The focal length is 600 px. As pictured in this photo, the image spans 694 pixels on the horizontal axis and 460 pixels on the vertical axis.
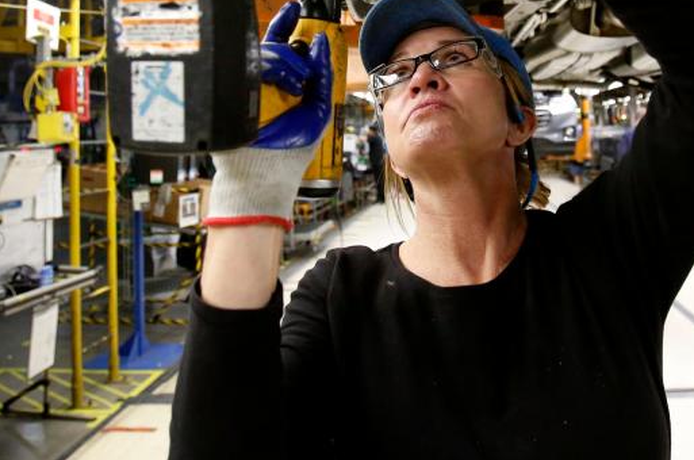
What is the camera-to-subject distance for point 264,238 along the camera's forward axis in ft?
2.46

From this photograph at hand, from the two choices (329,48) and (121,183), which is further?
(121,183)

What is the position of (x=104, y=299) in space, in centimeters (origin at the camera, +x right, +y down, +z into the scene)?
(-218, 60, 589)

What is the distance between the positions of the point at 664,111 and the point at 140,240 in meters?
4.11

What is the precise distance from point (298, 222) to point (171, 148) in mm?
8310

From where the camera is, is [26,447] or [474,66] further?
[26,447]

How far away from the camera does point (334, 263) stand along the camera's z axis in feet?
3.36

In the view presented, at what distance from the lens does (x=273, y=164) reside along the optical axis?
2.51 ft

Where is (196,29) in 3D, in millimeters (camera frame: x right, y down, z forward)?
(-159, -217, 641)

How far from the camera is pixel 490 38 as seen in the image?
3.31 ft

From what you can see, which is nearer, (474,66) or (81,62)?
(474,66)

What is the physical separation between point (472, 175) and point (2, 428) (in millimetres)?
3637

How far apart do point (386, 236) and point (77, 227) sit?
5053 mm

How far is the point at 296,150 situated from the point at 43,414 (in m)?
3.54

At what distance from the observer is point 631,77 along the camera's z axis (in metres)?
4.98

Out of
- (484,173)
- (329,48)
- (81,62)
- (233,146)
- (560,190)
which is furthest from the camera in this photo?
(560,190)

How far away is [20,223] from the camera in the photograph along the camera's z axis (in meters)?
3.56

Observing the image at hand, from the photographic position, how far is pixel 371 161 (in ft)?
37.1

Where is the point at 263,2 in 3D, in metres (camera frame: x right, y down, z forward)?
(-0.19, -0.52, 1.33)

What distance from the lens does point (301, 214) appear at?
8802 millimetres

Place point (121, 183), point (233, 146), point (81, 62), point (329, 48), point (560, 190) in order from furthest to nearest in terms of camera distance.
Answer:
point (560, 190), point (121, 183), point (81, 62), point (329, 48), point (233, 146)

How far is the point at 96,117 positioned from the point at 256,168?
576 cm

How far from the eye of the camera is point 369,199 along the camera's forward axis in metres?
13.7
